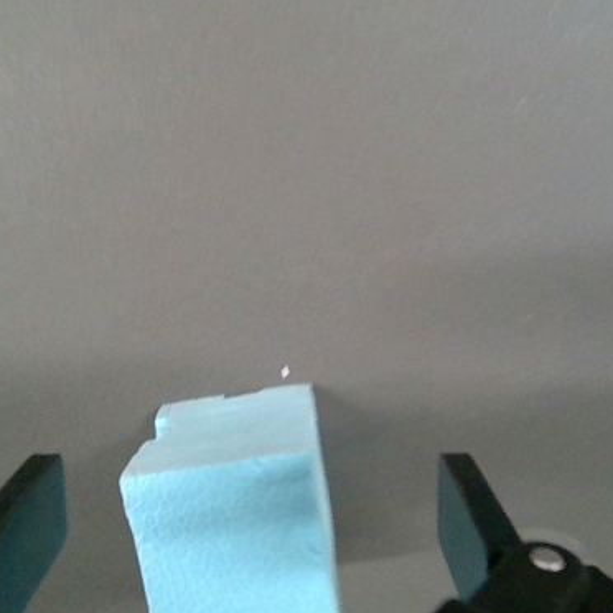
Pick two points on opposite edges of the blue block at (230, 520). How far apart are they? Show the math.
True size: about 6.0 cm
Edges: (133, 535), (330, 505)
Size in pixels = sqrt((330 - 133)^2 + (535 - 505)^2) = 199 px
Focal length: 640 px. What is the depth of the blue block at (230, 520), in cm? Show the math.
Distance from the camera = focal length * true size / size in pixels = 640 * 6.0 / 199 = 19.3 cm
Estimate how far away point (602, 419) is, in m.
0.252
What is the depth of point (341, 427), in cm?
25.3
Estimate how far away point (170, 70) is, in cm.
23.7
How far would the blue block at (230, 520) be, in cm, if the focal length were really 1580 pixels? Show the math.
Distance from the camera = focal length * true size / size in pixels = 1580 * 6.0 / 199 = 47.6 cm
